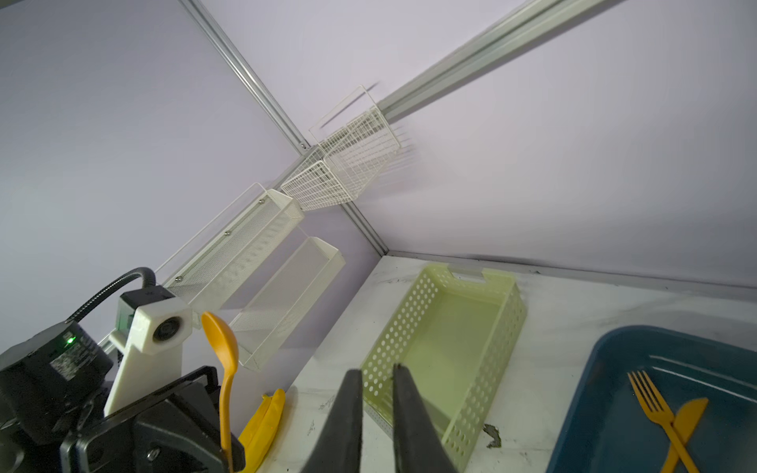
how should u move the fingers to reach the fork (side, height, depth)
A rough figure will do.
The move is 0.32 metres to the right, 0.21 metres down and 0.11 metres forward.
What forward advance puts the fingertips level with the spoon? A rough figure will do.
Approx. 0.07 metres.
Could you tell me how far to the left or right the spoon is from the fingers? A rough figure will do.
Roughly 0.10 metres to the left for the spoon.
